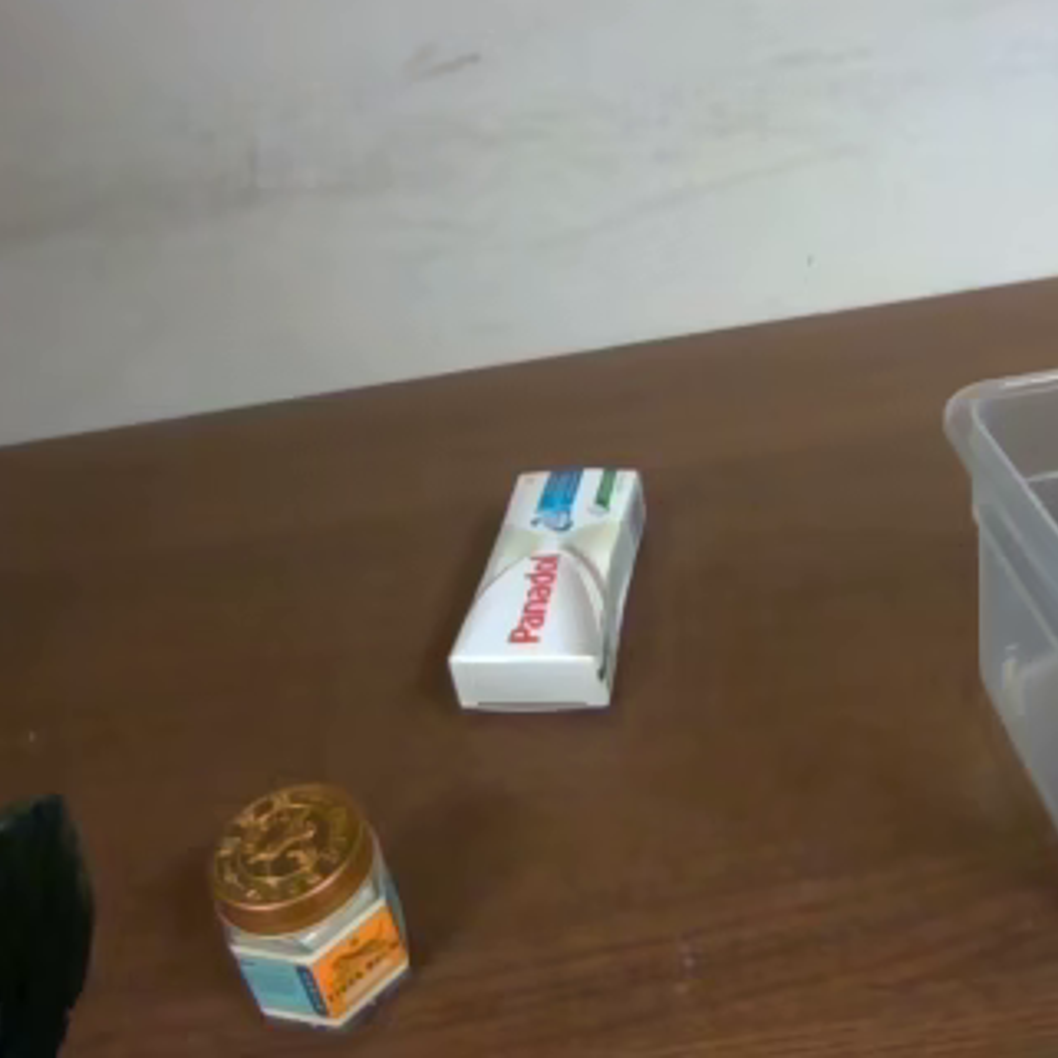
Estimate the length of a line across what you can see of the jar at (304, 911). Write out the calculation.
True span ≈ 3.9 cm
Edge pixels: (230, 937), (391, 881)
Span in the image = √((391 − 230)² + (937 − 881)²) = 170 px
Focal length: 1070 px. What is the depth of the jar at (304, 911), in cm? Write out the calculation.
Depth = focal length × true span ÷ span in the image = 1070 × 3.9 ÷ 170 = 24.5 cm
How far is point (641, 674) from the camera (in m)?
0.37
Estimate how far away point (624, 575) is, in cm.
40.2
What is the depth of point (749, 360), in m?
0.58
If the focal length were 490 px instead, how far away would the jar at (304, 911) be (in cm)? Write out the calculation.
Depth = focal length × true span ÷ span in the image = 490 × 3.9 ÷ 170 = 11.2 cm
